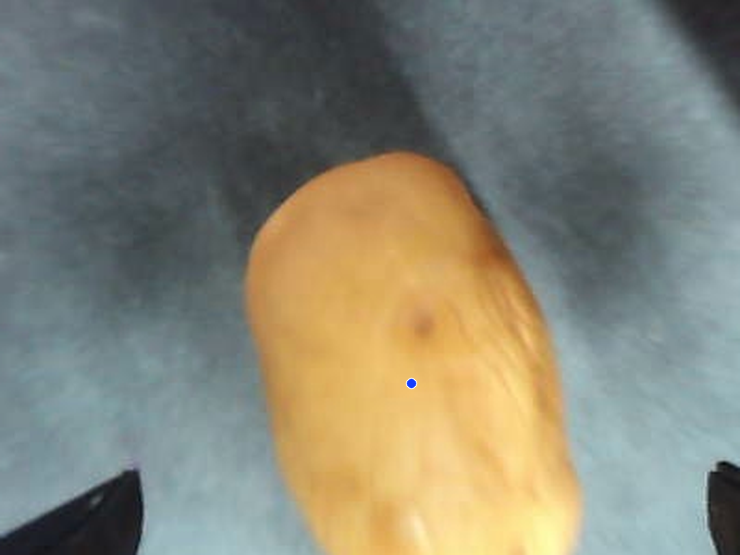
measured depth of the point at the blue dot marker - 14.3 cm.
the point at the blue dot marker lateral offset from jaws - Left: 0.3 cm.
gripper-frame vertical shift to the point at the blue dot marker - Up: 1.2 cm.
